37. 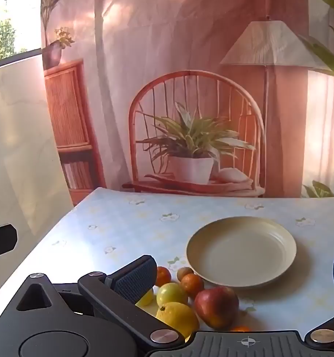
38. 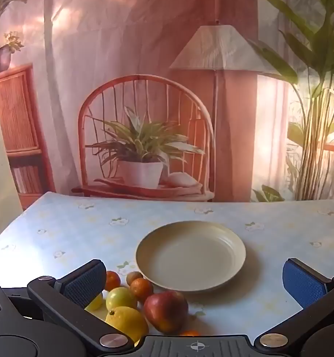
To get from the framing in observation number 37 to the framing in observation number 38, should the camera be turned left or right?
right
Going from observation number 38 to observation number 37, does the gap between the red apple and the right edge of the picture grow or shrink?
shrink
